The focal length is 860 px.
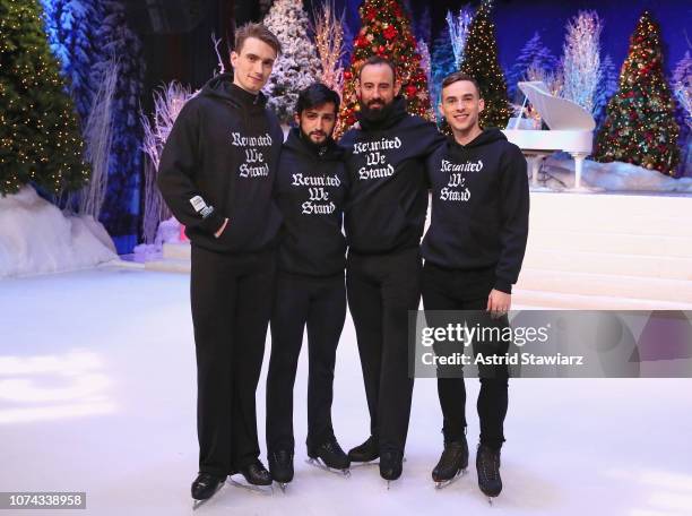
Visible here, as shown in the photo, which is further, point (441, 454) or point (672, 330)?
point (672, 330)

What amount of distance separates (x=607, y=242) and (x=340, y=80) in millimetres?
5228

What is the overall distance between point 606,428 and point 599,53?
1049cm

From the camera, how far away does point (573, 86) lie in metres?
12.6

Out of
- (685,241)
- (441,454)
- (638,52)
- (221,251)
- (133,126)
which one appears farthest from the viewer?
(638,52)

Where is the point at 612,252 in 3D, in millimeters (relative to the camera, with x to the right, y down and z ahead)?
(2216, -42, 7133)

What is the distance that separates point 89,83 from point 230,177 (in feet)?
24.8

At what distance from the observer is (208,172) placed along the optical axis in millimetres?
2660

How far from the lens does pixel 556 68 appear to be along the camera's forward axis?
13.1 m

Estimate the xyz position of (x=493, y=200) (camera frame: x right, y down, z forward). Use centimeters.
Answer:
(48, -19, 280)

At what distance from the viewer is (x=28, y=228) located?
8125 mm

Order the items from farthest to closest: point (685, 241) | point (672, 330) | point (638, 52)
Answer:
point (638, 52) → point (685, 241) → point (672, 330)

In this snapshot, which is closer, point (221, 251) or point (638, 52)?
point (221, 251)

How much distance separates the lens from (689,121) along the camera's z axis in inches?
484

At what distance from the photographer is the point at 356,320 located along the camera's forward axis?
9.77 ft

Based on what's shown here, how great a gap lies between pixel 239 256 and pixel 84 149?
20.9 ft

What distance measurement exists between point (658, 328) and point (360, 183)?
3.35 meters

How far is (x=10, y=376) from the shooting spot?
432 cm

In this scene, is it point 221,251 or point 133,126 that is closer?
point 221,251

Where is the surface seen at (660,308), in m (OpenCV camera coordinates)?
(2.19, 0.35, 5.97)

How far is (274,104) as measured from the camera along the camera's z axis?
33.8 feet

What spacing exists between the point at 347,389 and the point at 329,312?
1352 millimetres

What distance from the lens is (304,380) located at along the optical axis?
433cm
